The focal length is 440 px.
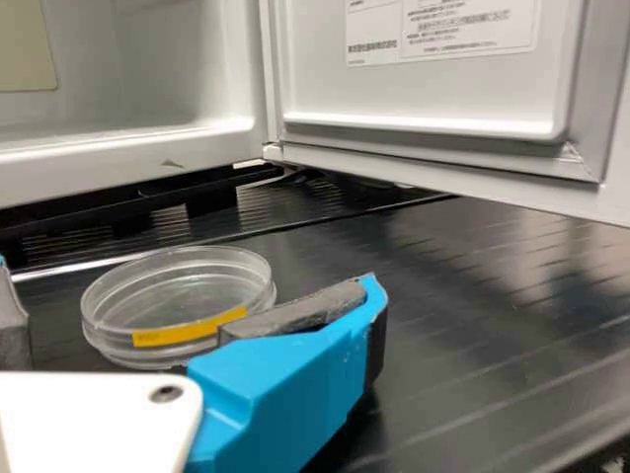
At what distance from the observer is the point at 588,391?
0.539 ft

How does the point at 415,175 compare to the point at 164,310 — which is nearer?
the point at 164,310

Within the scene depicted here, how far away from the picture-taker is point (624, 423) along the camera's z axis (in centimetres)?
14.9

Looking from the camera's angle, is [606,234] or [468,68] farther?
[606,234]

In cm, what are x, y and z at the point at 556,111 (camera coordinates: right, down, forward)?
(12.0, -6.3, 22.3)

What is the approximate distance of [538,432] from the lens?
14.7cm

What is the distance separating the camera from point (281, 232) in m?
0.351

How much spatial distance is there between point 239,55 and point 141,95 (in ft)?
0.714

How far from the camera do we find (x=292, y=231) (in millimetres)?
352

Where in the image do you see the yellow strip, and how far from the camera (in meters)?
(188, 330), 0.184 meters

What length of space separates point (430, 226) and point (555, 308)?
13.7 cm

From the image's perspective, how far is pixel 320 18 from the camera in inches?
13.94

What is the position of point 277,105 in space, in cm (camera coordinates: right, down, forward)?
(-3.6, -12.7, 43.0)

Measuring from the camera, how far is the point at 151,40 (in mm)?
545

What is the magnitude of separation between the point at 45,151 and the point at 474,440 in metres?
0.325

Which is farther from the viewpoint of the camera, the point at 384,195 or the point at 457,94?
the point at 384,195

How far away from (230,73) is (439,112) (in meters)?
0.254

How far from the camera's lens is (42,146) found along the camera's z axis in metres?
0.337
